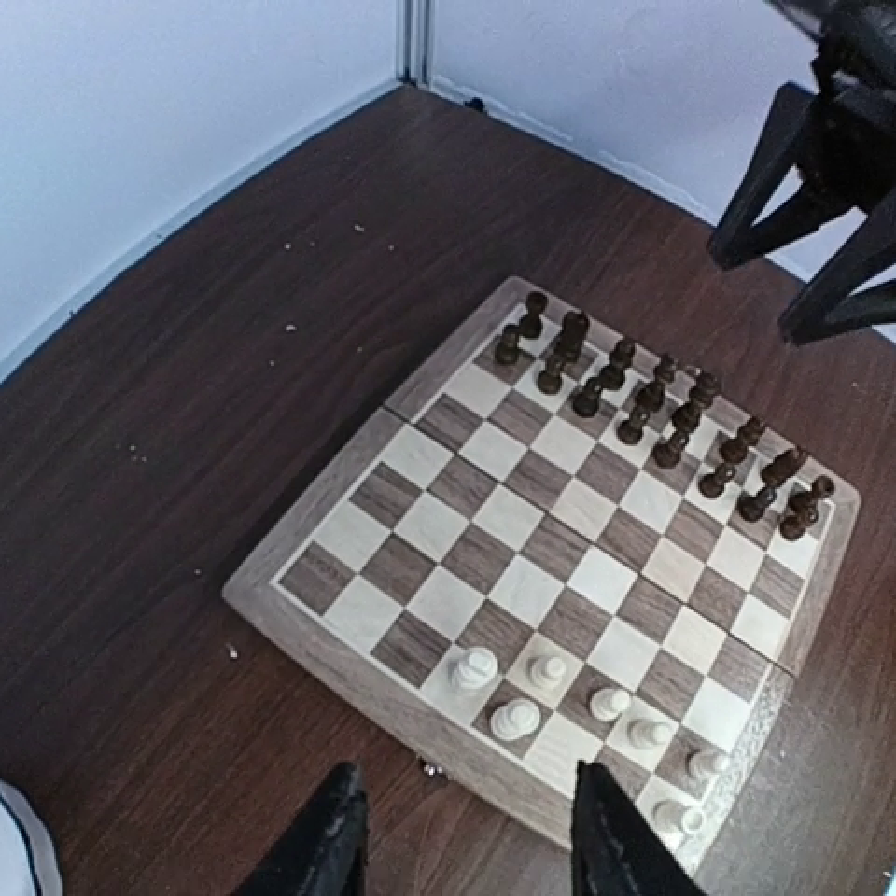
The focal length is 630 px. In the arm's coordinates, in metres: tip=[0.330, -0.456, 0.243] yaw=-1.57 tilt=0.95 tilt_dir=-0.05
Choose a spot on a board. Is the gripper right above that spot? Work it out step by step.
Board: pixel (482, 518)
Spot straight below the gripper: (440, 793)
Offset right in the image ≈ 0.020 m
Offset up in the image ≈ 0.144 m
Image right, in the arm's axes = (cos(yaw), sin(yaw)) = (cos(-1.57), sin(-1.57)) = (0.001, -1.000)
Image up, in the arm's axes = (-sin(yaw), cos(yaw)) = (1.000, 0.001)
Move = offset right × image right + offset up × image up = 0.020 × (0.001, -1.000) + 0.144 × (1.000, 0.001) = (0.144, -0.020) m
Target = tip + move = (0.330, -0.456) + (0.144, -0.020) = (0.474, -0.476) m
Length of the move = √(0.144² + (-0.020)²) = 0.145 m
Lined up (within 0.02 m)? 0.145 ≥ 0.02, so no
